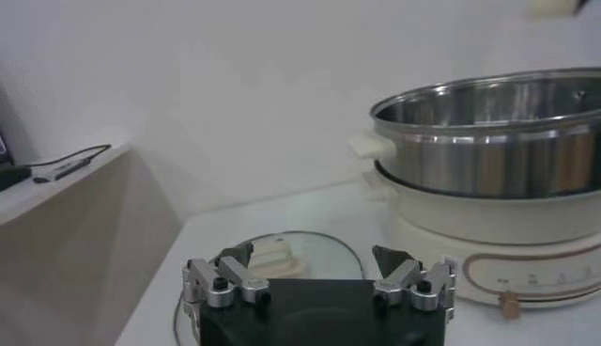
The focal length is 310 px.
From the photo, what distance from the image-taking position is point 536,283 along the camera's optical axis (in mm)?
320

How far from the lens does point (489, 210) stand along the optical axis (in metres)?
0.304

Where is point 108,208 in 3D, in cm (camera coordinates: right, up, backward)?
(-46.3, -8.1, -73.3)

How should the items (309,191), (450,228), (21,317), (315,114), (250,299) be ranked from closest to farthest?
(250,299) → (450,228) → (315,114) → (309,191) → (21,317)

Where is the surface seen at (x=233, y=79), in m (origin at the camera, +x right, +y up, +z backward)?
(-0.144, 0.199, -0.648)

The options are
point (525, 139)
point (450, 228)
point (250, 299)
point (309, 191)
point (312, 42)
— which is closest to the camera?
point (250, 299)

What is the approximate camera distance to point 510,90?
47.1 centimetres

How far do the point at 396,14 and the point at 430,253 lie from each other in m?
0.479

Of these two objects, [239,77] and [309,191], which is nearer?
[239,77]

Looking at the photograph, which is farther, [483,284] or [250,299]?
[483,284]

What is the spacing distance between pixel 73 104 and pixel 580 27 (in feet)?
3.544

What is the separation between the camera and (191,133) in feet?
2.243

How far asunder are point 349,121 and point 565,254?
461 millimetres

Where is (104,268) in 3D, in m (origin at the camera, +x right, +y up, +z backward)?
(-0.508, -0.242, -0.787)

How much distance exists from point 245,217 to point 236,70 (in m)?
0.313

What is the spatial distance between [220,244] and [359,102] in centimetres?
41.7

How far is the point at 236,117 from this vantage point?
67.7cm

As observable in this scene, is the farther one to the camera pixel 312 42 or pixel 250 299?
pixel 312 42

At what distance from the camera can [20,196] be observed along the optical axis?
0.438m

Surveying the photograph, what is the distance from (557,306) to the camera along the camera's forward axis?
34.0 centimetres

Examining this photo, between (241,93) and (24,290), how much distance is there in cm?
76.1

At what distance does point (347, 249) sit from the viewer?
1.652ft

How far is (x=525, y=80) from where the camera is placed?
456mm
